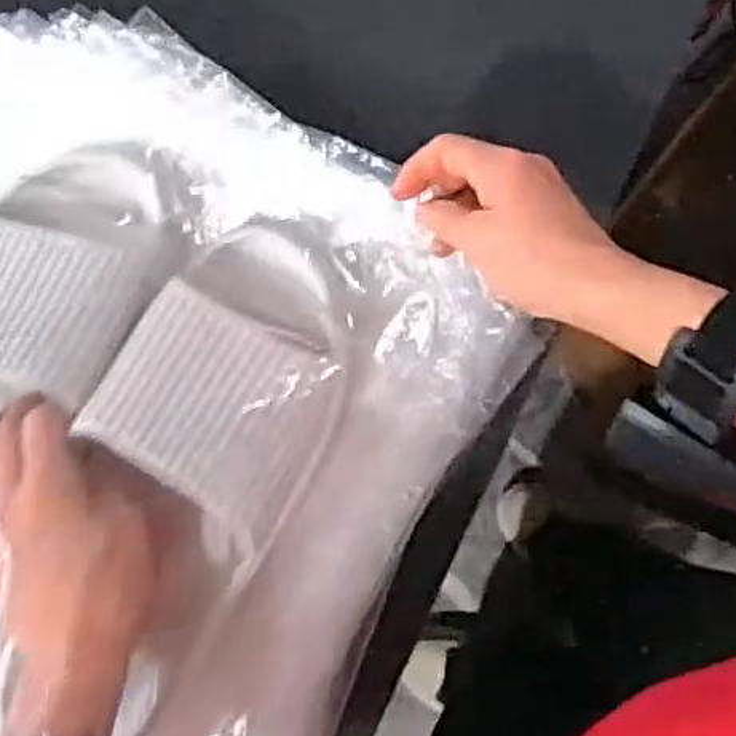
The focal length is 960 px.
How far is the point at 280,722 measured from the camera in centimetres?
51.4

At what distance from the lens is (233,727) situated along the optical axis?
0.506m

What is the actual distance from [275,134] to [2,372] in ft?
0.584

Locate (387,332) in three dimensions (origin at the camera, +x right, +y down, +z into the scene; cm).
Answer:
(1.1, -2.1, 50.7)

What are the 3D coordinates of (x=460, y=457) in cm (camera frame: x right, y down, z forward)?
(4.9, 4.2, 51.1)

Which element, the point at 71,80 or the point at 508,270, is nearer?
the point at 508,270

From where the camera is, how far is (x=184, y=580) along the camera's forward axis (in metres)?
0.492

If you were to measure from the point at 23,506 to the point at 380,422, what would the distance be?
170mm

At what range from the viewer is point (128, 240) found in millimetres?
521

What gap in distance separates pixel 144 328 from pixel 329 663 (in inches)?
7.44

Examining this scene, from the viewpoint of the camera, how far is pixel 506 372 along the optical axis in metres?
0.503

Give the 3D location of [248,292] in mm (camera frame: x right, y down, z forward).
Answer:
(-60, -41, 500)

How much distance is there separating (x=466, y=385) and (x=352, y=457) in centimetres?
6.9

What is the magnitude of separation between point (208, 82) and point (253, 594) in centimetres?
26.2

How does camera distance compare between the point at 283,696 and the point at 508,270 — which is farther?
the point at 283,696

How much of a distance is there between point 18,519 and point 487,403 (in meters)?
0.222

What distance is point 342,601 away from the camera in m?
0.519

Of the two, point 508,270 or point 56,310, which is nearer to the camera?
point 508,270

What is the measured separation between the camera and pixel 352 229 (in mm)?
533

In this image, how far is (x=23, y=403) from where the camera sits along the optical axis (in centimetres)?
48.3

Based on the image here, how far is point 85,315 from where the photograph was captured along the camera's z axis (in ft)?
1.653
